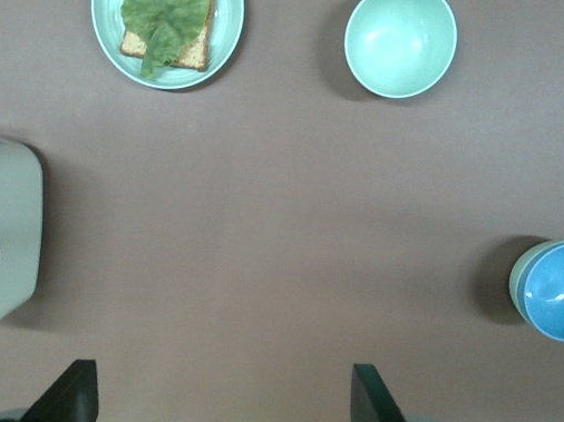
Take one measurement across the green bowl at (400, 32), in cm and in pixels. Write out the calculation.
True size: about 13.4 cm
Opposite edges: (344, 39), (456, 39)
Size in the image = 456 - 344 = 112 px
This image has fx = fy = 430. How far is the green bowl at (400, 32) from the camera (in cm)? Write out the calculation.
Depth = focal length * true size / size in the image = 430 * 13.4 / 112 = 51.4 cm
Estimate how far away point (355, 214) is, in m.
0.624
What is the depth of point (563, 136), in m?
0.588
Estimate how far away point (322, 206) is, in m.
0.623
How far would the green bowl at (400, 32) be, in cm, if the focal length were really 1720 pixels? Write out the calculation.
Depth = focal length * true size / size in the image = 1720 * 13.4 / 112 = 205.8 cm
